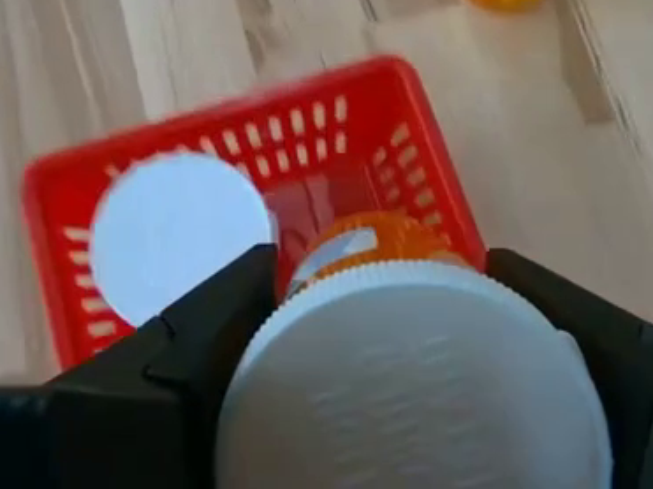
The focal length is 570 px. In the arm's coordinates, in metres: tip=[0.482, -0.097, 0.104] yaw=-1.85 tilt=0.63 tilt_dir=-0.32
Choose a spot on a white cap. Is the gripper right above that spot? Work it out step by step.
White cap: pixel (410, 386)
Spot straight below the gripper: (390, 279)
Error right in the picture ≈ -0.003 m
Error up in the picture ≈ -0.016 m
Picture right, in the arm's axes = (cos(yaw), sin(yaw)) = (cos(-1.85), sin(-1.85)) = (-0.276, -0.961)
Picture up, in the arm's axes = (-sin(yaw), cos(yaw)) = (0.961, -0.276)
Move = error right × picture right + error up × picture up = -0.003 × (-0.276, -0.961) + (-0.016) × (0.961, -0.276) = (-0.015, 0.007) m
Target = tip + move = (0.482, -0.097) + (-0.015, 0.007) = (0.467, -0.090) m
Distance to move = √((-0.015)² + 0.007²) = 0.017 m
Lined up (within 0.02 m)? 0.017 < 0.02, so yes
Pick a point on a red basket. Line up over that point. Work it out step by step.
Red basket: pixel (331, 139)
Spot straight below the gripper: (390, 279)
Error right in the picture ≈ -0.010 m
Error up in the picture ≈ 0.054 m
Picture right, in the arm's axes = (cos(yaw), sin(yaw)) = (cos(-1.85), sin(-1.85)) = (-0.276, -0.961)
Picture up, in the arm's axes = (-sin(yaw), cos(yaw)) = (0.961, -0.276)
Move = error right × picture right + error up × picture up = -0.010 × (-0.276, -0.961) + 0.054 × (0.961, -0.276) = (0.055, -0.005) m
Target = tip + move = (0.482, -0.097) + (0.055, -0.005) = (0.537, -0.102) m
Distance to move = √(0.055² + (-0.005)²) = 0.055 m
Lined up before moving (within 0.02 m)? 0.055 ≥ 0.02, so no
